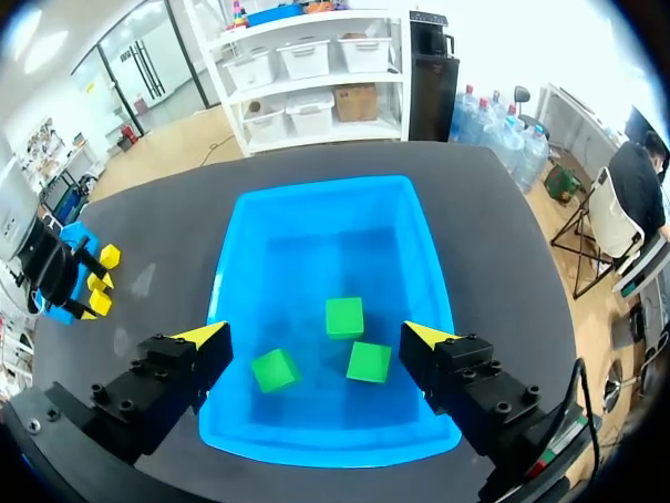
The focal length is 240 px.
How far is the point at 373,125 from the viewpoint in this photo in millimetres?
1395

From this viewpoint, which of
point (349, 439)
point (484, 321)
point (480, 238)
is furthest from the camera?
point (480, 238)

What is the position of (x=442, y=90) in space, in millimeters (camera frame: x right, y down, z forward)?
(689, -999, 1096)

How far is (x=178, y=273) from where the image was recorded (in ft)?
0.870

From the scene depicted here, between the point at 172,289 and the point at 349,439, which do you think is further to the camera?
the point at 172,289

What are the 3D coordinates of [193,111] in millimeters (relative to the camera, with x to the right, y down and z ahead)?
(-2086, -2076, 2540)

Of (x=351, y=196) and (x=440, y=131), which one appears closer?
(x=351, y=196)

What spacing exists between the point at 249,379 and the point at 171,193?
381 mm

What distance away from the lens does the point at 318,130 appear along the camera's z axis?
1352 millimetres

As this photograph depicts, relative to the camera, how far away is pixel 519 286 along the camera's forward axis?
204mm

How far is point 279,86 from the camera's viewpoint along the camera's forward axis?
1058mm

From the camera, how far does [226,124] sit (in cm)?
203.0

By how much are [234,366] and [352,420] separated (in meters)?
0.110

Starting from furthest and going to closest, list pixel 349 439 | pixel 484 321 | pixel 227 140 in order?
1. pixel 227 140
2. pixel 484 321
3. pixel 349 439

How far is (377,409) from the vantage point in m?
0.163

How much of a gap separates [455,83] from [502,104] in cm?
42.4

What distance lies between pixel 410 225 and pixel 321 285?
0.103 metres

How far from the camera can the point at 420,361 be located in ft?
0.294

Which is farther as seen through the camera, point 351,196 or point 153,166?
point 153,166

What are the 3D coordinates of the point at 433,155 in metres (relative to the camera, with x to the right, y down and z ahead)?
(0.160, -0.152, 0.330)

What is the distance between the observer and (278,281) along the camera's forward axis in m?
0.238

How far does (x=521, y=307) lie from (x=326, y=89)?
1.636 m

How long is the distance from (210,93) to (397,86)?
267.7 cm
